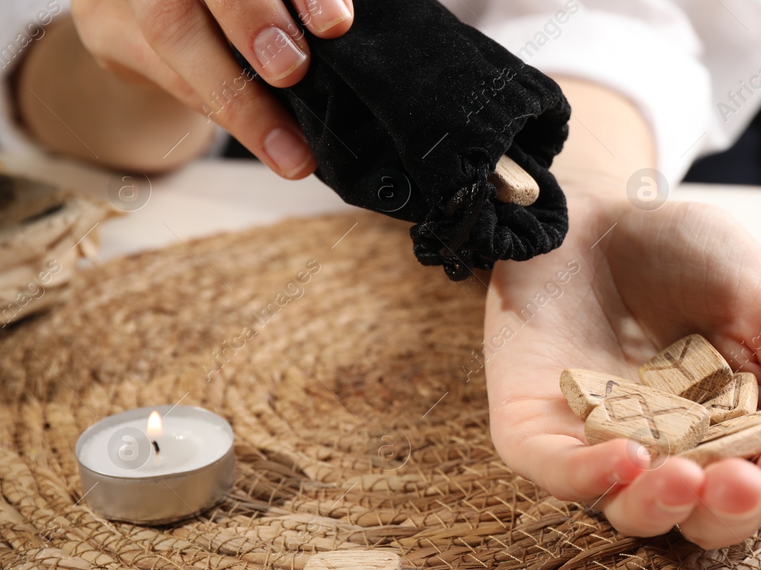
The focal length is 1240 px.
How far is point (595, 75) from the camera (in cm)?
43.9
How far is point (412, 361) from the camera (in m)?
0.378
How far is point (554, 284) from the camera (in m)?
0.340
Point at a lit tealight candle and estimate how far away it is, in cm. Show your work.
Pixel: (157, 463)
Endpoints: (80, 473), (233, 453)
Apparent span = √((233 − 80)² + (473 − 453)²) = 154 px
Physical span ≈ 3.9 cm
Distance from the camera = focal length × physical span / apparent span = 1240 × 3.9 / 154 = 31.4 cm
